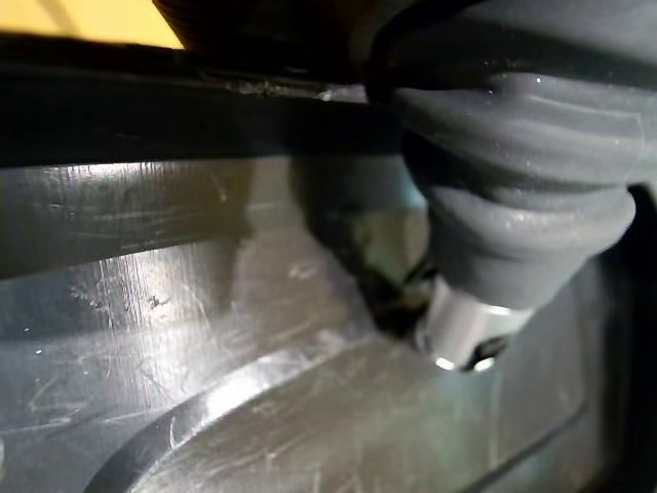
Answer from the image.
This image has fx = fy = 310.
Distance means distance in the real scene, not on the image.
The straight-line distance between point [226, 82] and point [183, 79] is 1 cm.
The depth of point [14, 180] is 7 cm.
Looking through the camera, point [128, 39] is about 9 cm away.
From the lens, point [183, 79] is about 9 cm away.
